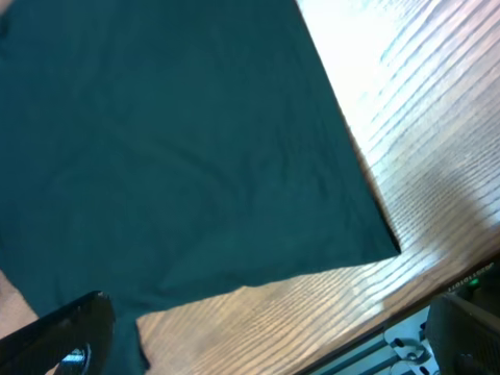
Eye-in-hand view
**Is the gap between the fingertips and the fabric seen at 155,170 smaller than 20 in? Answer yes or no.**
yes

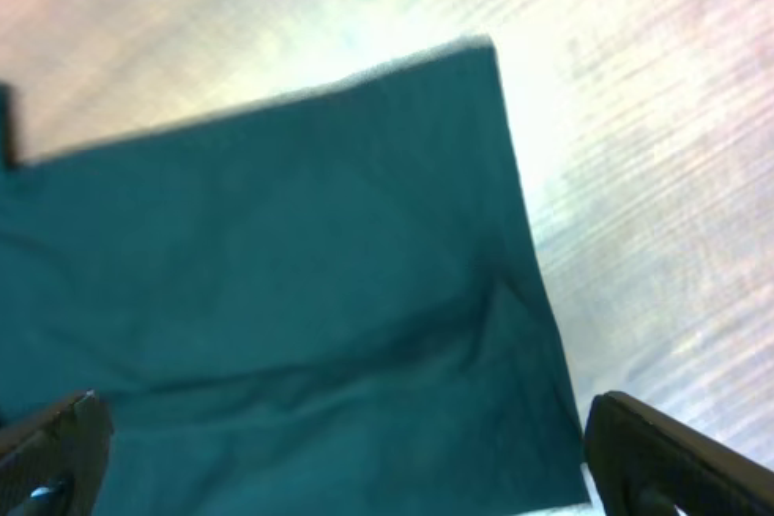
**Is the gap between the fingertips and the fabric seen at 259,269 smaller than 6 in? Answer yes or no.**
no

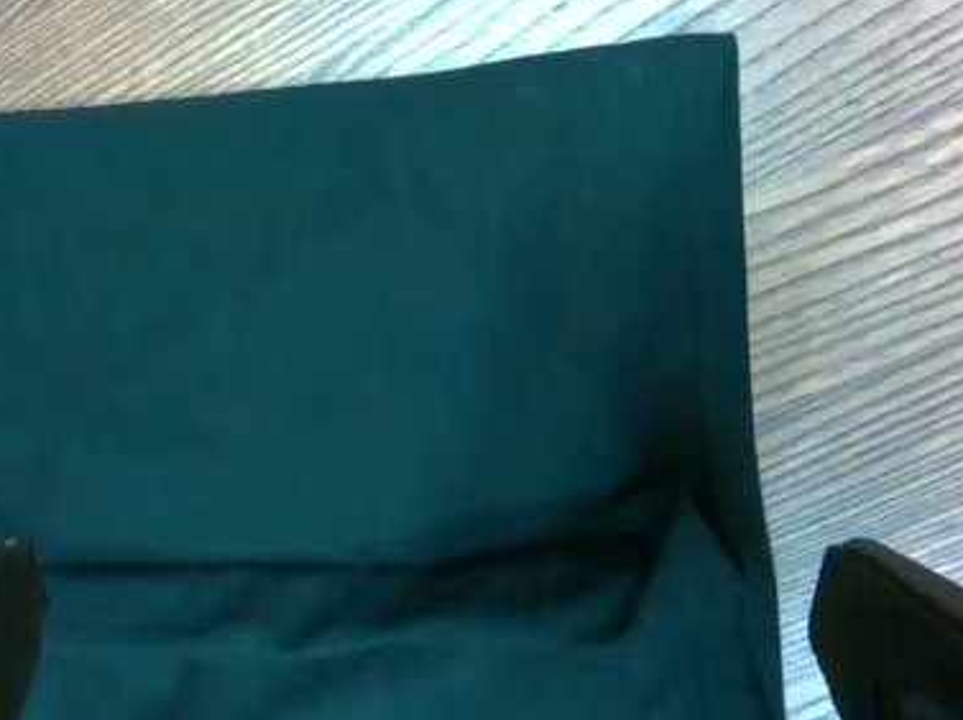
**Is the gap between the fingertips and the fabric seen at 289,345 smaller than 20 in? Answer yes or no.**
yes

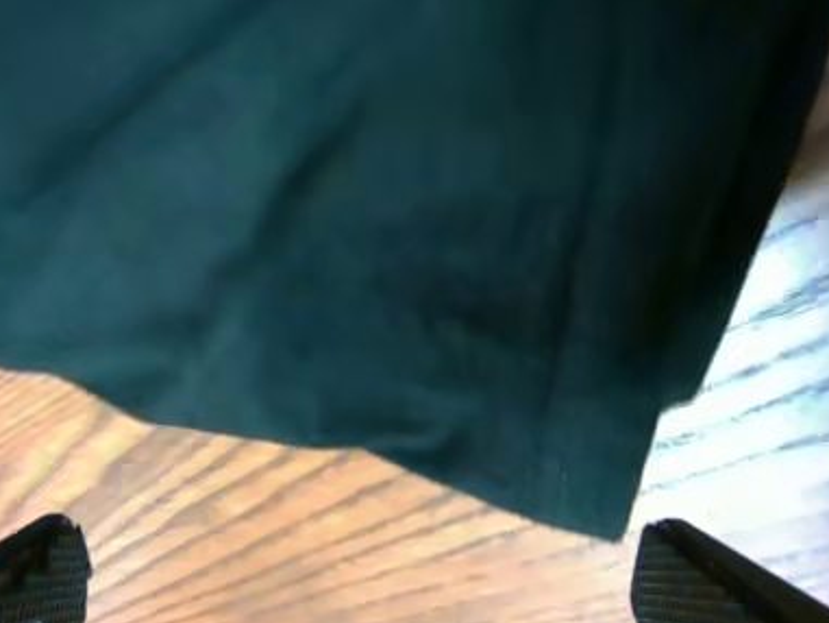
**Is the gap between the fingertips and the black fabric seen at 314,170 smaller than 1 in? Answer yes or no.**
no

